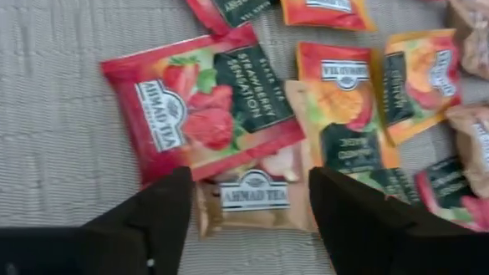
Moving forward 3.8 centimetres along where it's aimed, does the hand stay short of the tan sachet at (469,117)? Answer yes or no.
yes
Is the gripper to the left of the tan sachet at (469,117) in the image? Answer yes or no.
yes
